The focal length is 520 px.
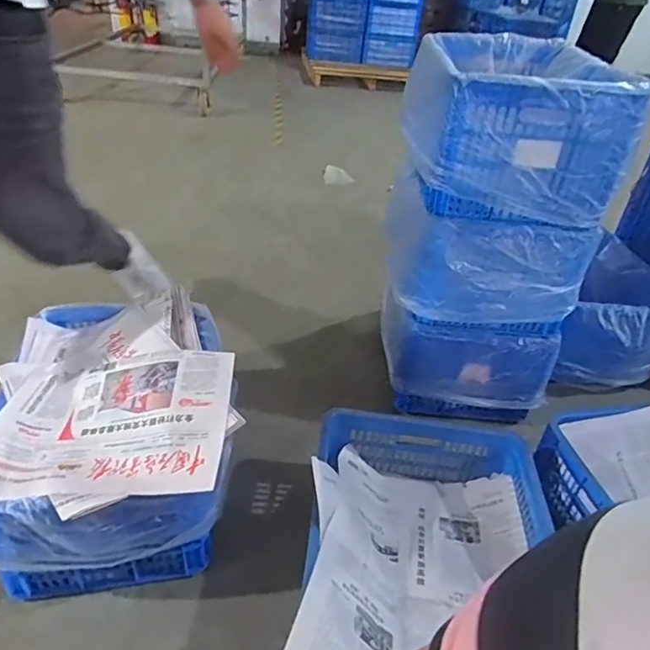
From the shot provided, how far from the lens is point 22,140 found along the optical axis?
840 millimetres

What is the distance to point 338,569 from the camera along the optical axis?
809 millimetres

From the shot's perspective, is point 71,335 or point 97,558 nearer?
point 97,558

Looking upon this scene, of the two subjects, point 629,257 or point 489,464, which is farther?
point 629,257

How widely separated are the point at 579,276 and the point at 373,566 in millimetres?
694

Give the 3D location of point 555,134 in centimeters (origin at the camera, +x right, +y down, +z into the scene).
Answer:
(40.7, -33.7, 89.2)

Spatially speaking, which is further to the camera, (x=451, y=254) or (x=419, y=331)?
(x=419, y=331)

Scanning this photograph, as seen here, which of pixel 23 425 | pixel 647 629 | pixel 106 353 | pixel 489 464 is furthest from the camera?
pixel 489 464

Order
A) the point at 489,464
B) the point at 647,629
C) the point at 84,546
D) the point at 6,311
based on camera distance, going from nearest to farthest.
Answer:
the point at 647,629, the point at 84,546, the point at 489,464, the point at 6,311

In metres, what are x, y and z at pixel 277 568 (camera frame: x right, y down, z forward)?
(-0.089, 0.466, 1.011)

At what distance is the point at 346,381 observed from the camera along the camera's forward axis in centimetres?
147.6

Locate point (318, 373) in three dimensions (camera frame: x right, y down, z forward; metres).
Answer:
(-0.018, 0.139, 1.492)

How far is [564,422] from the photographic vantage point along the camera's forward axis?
1.099 meters

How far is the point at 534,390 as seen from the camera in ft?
4.017

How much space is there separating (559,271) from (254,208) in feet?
4.347

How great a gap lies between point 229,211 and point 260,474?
4.099 feet

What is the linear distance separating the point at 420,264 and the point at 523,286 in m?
0.206

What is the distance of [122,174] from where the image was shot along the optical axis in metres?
1.796

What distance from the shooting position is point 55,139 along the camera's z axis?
0.886 metres

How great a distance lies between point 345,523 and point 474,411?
20.21 inches

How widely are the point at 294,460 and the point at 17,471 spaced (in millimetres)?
536

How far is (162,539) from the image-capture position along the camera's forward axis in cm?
83.6

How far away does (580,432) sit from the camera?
1.086 m
